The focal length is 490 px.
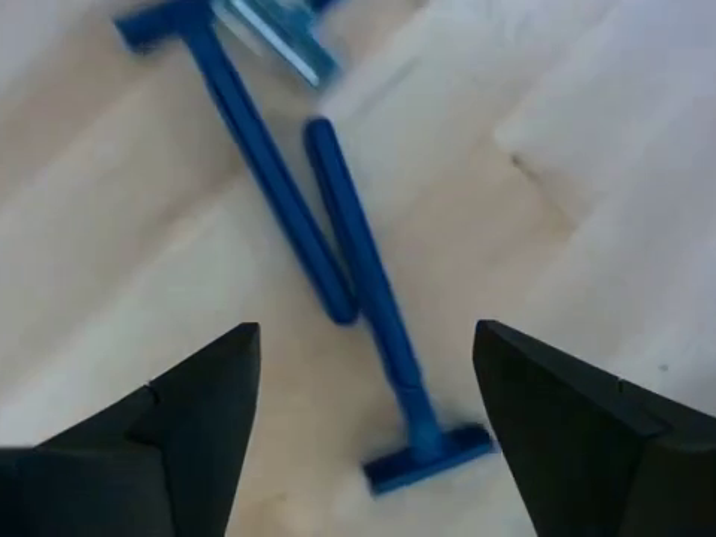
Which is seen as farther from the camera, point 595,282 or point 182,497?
point 595,282

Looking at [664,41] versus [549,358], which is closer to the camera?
[549,358]

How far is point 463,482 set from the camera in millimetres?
152

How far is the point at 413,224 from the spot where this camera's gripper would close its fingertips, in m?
0.05

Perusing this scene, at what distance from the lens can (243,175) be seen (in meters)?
0.15

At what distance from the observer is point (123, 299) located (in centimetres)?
14.0

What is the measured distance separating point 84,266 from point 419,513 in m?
0.13

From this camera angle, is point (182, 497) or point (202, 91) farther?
point (202, 91)

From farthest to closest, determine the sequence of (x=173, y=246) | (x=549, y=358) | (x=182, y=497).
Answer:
(x=173, y=246) → (x=549, y=358) → (x=182, y=497)

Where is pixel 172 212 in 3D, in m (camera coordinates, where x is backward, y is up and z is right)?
(-0.144, 0.017, -0.056)

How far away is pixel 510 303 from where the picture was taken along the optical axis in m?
0.15

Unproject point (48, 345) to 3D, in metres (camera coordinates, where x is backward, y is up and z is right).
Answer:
(-0.136, -0.022, -0.090)

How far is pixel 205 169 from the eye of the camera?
0.481 ft

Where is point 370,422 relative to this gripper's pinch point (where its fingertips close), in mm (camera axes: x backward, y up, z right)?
(-40, -29, -1)

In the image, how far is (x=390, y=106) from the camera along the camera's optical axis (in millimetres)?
152

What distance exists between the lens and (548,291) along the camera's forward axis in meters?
0.15

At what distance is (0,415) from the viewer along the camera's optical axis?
133 mm

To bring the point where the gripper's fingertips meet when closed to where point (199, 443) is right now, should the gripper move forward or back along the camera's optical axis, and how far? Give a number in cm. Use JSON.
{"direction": "back", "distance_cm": 4.2}

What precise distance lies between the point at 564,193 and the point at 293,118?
0.09 meters

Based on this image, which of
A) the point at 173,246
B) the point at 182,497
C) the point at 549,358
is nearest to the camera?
the point at 182,497

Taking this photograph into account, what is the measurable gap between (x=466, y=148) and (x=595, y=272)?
57 mm

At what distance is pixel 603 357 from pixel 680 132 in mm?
77

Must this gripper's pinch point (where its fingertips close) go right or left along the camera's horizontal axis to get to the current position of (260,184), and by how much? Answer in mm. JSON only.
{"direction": "left", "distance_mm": 33}

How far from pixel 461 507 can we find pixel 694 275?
10.5 cm

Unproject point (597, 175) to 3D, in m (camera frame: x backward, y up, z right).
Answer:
(-0.159, 0.030, 0.076)

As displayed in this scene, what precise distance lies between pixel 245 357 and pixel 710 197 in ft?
0.52

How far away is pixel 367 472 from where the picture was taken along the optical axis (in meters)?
0.15
